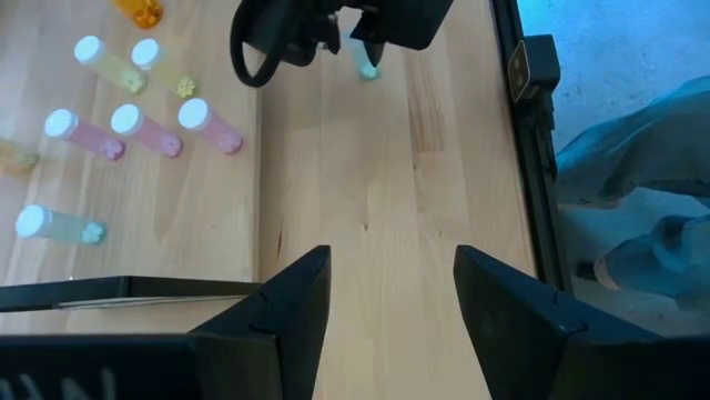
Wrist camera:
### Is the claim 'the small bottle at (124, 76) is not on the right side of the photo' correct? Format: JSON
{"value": "yes"}

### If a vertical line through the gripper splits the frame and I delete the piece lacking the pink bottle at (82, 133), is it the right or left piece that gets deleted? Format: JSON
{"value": "right"}

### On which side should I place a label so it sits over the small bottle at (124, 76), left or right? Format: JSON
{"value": "left"}

